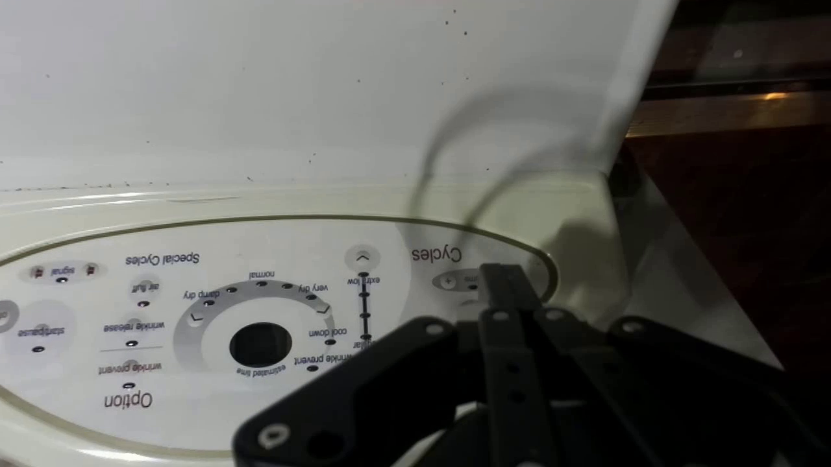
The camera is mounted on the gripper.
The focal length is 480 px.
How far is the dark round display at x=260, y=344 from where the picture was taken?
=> 27.2 cm
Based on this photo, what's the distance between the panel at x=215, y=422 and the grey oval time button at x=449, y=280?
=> 15.3 cm
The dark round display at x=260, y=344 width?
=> 3.5 cm
